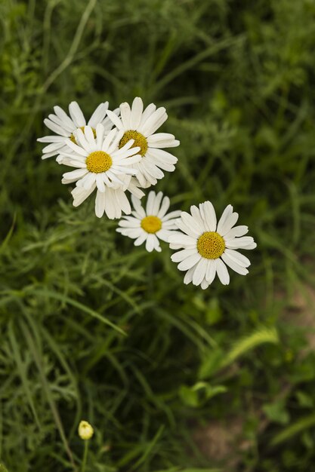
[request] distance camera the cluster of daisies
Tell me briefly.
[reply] About 35.3 centimeters.
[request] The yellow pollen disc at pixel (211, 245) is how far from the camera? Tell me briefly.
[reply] Looks like 37.1 centimeters.
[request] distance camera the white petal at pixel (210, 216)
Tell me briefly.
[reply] Around 36.9 centimeters.
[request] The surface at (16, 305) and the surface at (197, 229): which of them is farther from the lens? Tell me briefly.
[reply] The surface at (16, 305) sits farther back.
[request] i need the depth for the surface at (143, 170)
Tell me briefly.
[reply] Somewhere near 36.7 centimeters.
